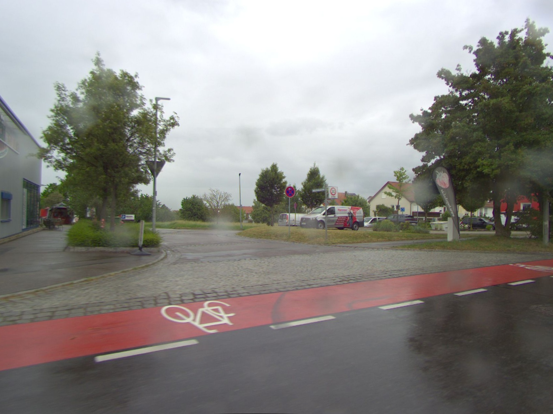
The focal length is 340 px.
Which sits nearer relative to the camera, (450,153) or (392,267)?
(392,267)

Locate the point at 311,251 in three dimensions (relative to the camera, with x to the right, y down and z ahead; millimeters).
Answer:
(1231, 1520, 12207)

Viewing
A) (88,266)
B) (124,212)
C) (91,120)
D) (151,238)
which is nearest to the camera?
(88,266)

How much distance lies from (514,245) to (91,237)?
16240 mm

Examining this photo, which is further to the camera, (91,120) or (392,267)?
(91,120)

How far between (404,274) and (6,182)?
1813cm

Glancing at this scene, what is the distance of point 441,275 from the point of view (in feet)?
26.0

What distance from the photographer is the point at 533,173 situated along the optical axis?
43.7ft

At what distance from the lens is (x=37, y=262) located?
809 centimetres

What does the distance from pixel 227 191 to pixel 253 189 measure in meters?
18.3

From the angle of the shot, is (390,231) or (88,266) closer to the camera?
(88,266)

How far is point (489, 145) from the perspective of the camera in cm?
1466

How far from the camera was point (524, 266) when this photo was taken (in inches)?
380

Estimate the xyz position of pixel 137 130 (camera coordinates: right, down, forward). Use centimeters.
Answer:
(-489, -257, 1167)

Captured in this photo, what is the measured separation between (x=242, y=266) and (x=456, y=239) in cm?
1066

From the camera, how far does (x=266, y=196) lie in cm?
2880

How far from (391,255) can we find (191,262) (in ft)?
20.5

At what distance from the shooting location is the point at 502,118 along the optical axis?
1425 cm

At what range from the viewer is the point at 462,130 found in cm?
1505

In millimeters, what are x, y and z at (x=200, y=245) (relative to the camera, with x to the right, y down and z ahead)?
(-3238, 1574, 14276)

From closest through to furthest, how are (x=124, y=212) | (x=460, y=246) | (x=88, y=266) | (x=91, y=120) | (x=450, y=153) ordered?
(x=88, y=266) < (x=91, y=120) < (x=460, y=246) < (x=450, y=153) < (x=124, y=212)

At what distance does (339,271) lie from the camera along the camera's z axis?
26.0 ft

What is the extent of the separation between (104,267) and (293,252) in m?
6.32
